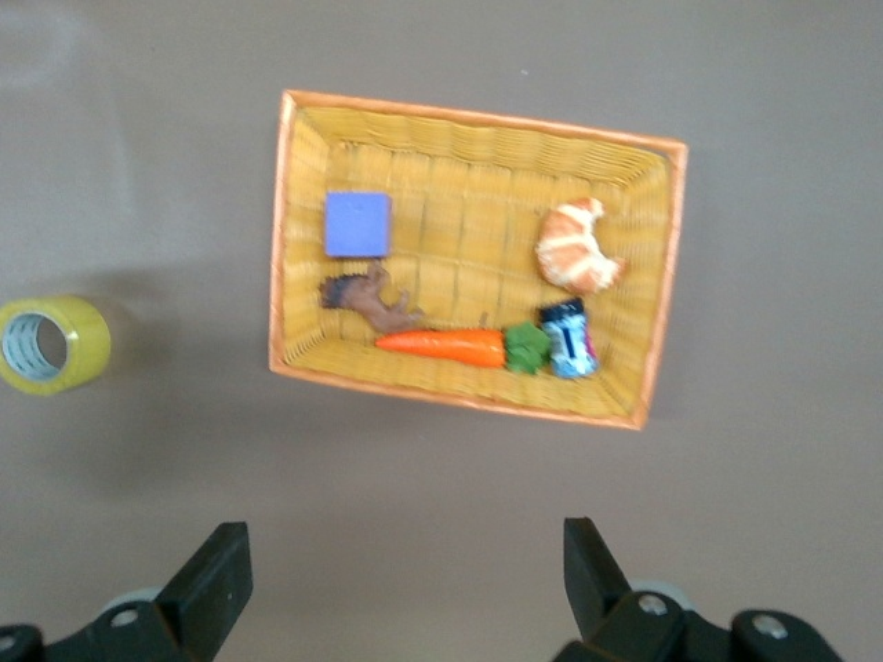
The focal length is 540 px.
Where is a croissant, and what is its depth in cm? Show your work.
Position in the image: (574, 265)
Edge pixels: (558, 205), (593, 291)
Size in pixels = √((593 − 558)² + (291 − 205)²) = 93 px
Physical size ≈ 9.4 cm
Depth = focal length × physical size / size in pixels = 540 × 9.4 / 93 = 54.6 cm
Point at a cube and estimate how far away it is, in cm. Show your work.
Position in the image: (356, 217)
Edge pixels: (357, 192), (357, 257)
Size in pixels = 257 − 192 = 65 px
Physical size ≈ 6.4 cm
Depth = focal length × physical size / size in pixels = 540 × 6.4 / 65 = 53.2 cm
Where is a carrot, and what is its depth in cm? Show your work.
Position in the image: (467, 345)
Edge pixels: (380, 347), (504, 347)
Size in pixels = 504 − 380 = 124 px
Physical size ≈ 13.7 cm
Depth = focal length × physical size / size in pixels = 540 × 13.7 / 124 = 59.7 cm
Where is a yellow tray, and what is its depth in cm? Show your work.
Position in the image: (473, 179)
Edge pixels: (274, 234), (672, 286)
Size in pixels = √((672 − 274)² + (286 − 234)²) = 401 px
Physical size ≈ 39.4 cm
Depth = focal length × physical size / size in pixels = 540 × 39.4 / 401 = 53.1 cm
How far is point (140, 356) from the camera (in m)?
0.62
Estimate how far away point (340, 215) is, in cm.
52.9
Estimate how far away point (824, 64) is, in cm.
53.9
